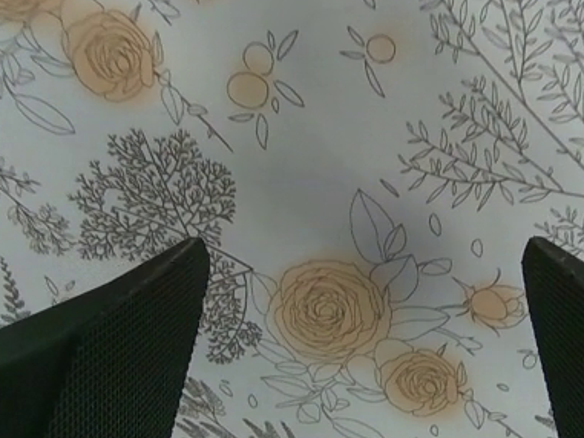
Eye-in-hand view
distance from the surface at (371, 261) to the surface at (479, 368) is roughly 5 centimeters
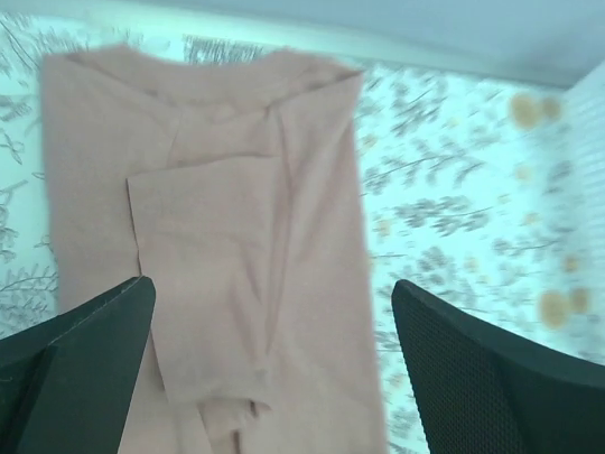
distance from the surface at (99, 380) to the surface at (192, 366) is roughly 21 centimeters
